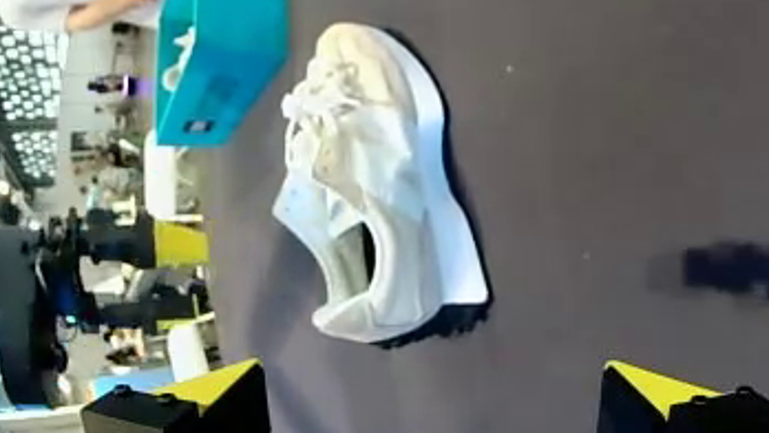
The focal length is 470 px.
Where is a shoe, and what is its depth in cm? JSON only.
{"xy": [385, 191], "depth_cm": 31.6}
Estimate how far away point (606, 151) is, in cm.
26.8
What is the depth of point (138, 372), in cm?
262.7
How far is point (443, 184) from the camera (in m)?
0.35
